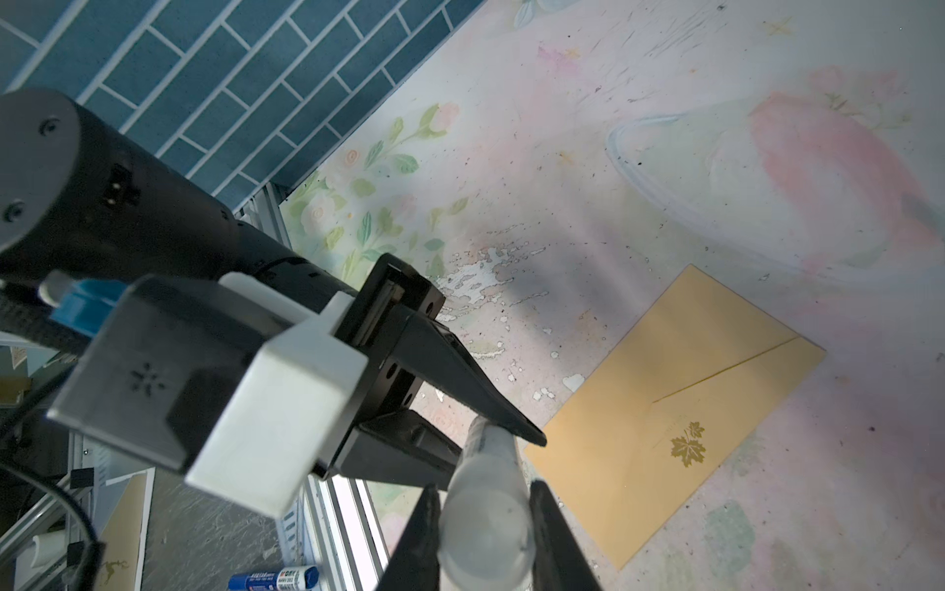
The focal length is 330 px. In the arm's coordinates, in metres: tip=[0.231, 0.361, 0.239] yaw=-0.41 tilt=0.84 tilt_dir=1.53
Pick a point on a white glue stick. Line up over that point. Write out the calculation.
White glue stick: at (485, 512)
Where the gripper would land: (476, 500)
Gap right in the picture ≈ 0.007 m
Gap up in the picture ≈ 0.000 m
Picture right, in the arm's axes = (cos(yaw), sin(yaw)) = (cos(-0.41), sin(-0.41)) = (0.917, -0.399)
Picture up, in the arm's axes = (-sin(yaw), cos(yaw)) = (0.399, 0.917)
Move = gap right · picture right + gap up · picture up = 0.007 · (0.917, -0.399) + 0.000 · (0.399, 0.917) = (0.006, -0.003) m
Target = tip + move = (0.231, 0.361) + (0.006, -0.003) = (0.237, 0.358) m
Length of the move = √(0.006² + (-0.003)²) = 0.007 m
Lined up already (within 0.02 m)? 0.007 < 0.02, so yes
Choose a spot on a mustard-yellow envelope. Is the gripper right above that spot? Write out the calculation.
Mustard-yellow envelope: at (665, 409)
Where the gripper would land: (476, 500)
Gap right in the picture ≈ 0.076 m
Gap up in the picture ≈ 0.028 m
Picture right, in the arm's axes = (cos(yaw), sin(yaw)) = (cos(-0.41), sin(-0.41)) = (0.917, -0.399)
Picture up, in the arm's axes = (-sin(yaw), cos(yaw)) = (0.399, 0.917)
Move = gap right · picture right + gap up · picture up = 0.076 · (0.917, -0.399) + 0.028 · (0.399, 0.917) = (0.081, -0.005) m
Target = tip + move = (0.231, 0.361) + (0.081, -0.005) = (0.312, 0.356) m
Length of the move = √(0.081² + (-0.005)²) = 0.081 m
Lined up (within 0.02 m)? 0.081 ≥ 0.02, so no
